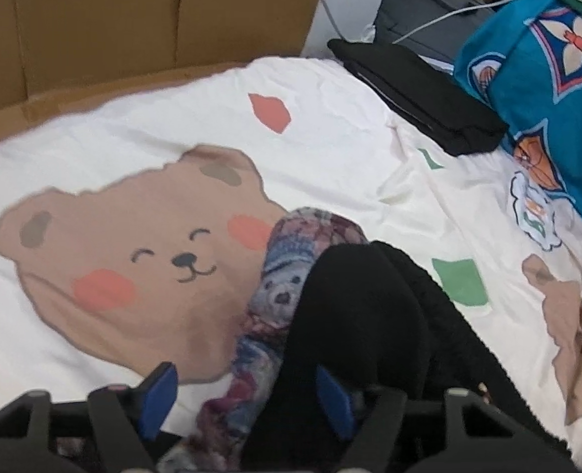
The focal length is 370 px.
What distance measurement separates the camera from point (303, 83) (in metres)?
0.484

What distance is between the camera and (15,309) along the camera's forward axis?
173mm

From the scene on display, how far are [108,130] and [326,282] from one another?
26.7cm

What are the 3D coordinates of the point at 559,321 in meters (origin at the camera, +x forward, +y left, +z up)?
(0.319, -0.297, -0.080)

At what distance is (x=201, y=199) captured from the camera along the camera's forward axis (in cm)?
28.2

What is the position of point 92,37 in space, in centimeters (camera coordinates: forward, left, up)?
(36.8, 23.5, 26.0)

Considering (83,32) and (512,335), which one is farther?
(83,32)

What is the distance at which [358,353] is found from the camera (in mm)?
137

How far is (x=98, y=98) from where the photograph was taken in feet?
1.272

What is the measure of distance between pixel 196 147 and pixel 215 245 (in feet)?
0.360

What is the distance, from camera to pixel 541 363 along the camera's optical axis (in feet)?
0.889

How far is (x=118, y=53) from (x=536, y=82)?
680 millimetres

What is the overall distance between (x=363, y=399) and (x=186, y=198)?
0.718 ft

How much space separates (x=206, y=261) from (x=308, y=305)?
0.112m

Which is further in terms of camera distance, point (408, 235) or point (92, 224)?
point (408, 235)

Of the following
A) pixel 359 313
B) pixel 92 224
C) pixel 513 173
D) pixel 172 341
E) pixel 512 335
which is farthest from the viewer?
pixel 513 173

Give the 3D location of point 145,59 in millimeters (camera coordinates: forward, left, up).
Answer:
(438, 189, 249)

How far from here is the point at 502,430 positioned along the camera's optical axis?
0.227ft

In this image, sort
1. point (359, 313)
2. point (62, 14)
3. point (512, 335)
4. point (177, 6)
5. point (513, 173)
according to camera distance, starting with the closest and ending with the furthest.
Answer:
1. point (359, 313)
2. point (512, 335)
3. point (62, 14)
4. point (177, 6)
5. point (513, 173)

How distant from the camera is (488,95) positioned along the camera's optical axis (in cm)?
62.2

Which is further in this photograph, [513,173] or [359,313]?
[513,173]

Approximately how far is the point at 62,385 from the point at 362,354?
15.1 cm

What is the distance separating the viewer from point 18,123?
328mm
